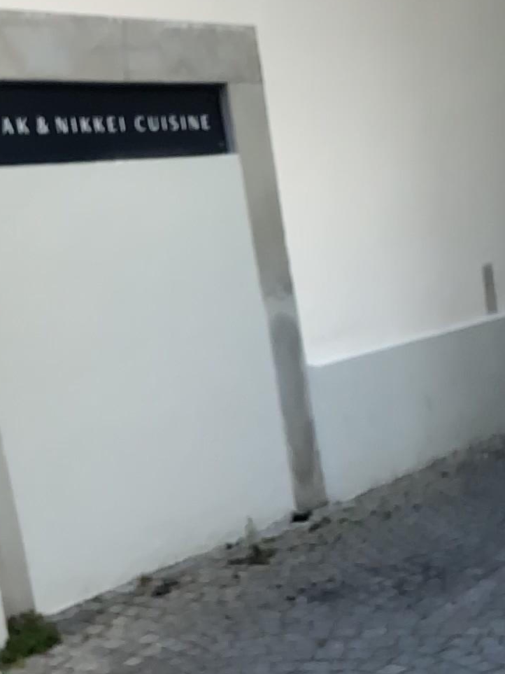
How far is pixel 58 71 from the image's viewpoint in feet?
13.8

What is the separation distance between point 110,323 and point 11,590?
1084 mm

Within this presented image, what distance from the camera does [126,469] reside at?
4308 millimetres

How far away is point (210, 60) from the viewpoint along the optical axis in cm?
481

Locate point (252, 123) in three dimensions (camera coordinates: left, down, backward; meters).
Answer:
(0.00, -0.92, -4.98)

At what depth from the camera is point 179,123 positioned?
186 inches

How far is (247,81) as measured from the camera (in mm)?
4973

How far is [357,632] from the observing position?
3436mm

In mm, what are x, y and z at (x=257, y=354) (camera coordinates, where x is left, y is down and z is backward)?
(-22, 77, -4921)

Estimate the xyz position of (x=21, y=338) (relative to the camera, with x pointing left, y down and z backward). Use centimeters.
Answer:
(81, 1, -397)

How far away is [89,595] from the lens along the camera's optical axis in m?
4.08

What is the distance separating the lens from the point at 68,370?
4132 mm

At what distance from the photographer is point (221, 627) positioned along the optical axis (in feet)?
11.9
